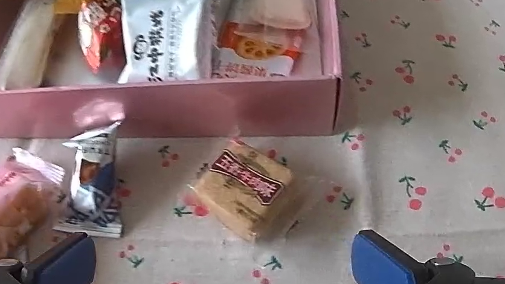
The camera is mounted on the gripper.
the tan cracker pack near x=245, y=187 distance from lens (centimeters) = 19.8
the tan cracker pack near x=245, y=187 - width (centimeters) = 4.6
